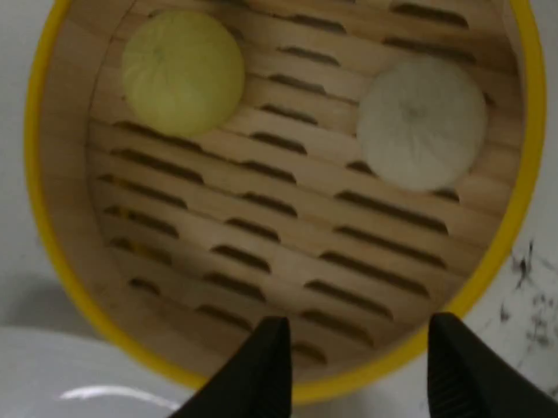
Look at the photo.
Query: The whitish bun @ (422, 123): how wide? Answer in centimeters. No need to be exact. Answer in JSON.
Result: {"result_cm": 6}
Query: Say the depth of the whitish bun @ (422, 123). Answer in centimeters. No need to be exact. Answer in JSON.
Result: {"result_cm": 22}
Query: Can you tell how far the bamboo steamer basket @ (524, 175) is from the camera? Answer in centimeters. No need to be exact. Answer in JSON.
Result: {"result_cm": 20}
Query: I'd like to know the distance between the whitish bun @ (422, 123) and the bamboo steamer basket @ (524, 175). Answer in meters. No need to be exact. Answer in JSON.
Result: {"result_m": 0.05}
